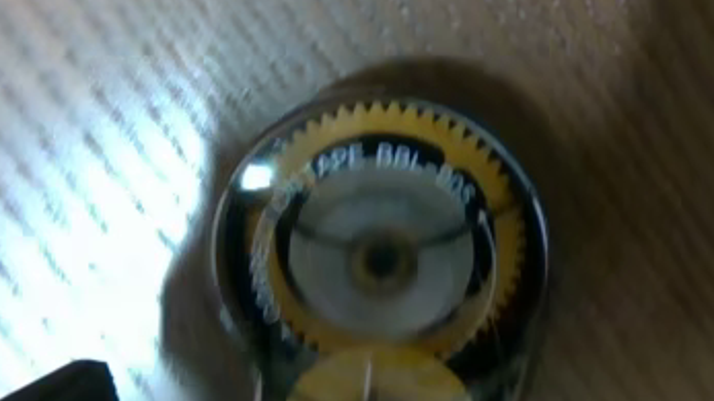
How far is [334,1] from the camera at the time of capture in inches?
3.90

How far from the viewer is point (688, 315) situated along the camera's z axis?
0.105 m

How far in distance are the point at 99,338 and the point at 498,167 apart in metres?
0.072

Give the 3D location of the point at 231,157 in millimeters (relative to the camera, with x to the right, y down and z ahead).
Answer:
(-19, -7, 107)

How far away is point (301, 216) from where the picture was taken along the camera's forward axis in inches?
3.86

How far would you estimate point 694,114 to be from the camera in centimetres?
9.7

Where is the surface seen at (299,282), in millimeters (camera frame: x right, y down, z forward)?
(-8, 12, 100)

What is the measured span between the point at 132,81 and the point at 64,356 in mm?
48

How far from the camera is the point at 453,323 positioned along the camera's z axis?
0.099 meters

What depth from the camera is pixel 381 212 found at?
0.096 m

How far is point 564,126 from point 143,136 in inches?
2.57

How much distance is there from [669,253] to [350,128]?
0.055 m

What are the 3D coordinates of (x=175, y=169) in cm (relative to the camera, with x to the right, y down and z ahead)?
(-2.8, -0.5, 10.8)

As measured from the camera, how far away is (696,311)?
105 millimetres

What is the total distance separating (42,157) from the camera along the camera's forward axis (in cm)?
11.0

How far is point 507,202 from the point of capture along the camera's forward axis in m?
0.095
